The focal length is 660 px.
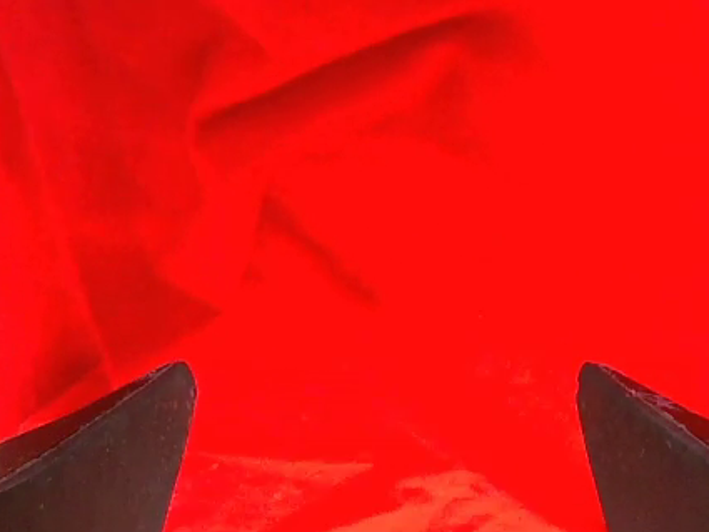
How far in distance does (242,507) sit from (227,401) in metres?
0.054

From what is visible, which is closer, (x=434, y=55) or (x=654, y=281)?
(x=434, y=55)

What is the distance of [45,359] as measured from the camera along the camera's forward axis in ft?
0.709

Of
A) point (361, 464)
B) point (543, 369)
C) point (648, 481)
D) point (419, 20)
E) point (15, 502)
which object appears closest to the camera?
point (15, 502)

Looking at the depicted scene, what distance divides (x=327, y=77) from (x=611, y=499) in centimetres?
11.6

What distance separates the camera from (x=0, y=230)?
0.192 metres

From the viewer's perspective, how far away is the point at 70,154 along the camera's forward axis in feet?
0.588

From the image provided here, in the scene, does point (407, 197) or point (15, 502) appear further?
point (407, 197)

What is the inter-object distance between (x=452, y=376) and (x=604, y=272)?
58 millimetres

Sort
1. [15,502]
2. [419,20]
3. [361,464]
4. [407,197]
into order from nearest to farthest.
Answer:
[15,502]
[419,20]
[407,197]
[361,464]

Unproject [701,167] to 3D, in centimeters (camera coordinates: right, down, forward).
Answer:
(9.1, -2.6, 17.0)

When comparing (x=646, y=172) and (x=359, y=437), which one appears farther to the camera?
(x=359, y=437)

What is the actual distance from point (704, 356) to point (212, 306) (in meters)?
0.154

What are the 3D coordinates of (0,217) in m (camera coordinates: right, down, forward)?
(-0.099, -0.013, 0.189)

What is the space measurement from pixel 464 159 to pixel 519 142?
15mm

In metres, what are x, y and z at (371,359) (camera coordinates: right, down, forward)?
(0.005, 0.030, 0.210)

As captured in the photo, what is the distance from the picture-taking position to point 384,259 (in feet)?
0.629

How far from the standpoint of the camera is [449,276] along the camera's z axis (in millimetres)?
193

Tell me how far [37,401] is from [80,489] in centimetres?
14.4

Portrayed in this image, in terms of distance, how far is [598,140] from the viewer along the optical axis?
0.169m

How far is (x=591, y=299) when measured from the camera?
19.4 centimetres

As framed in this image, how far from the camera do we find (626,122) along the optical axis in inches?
6.54

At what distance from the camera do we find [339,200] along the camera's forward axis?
0.183 meters
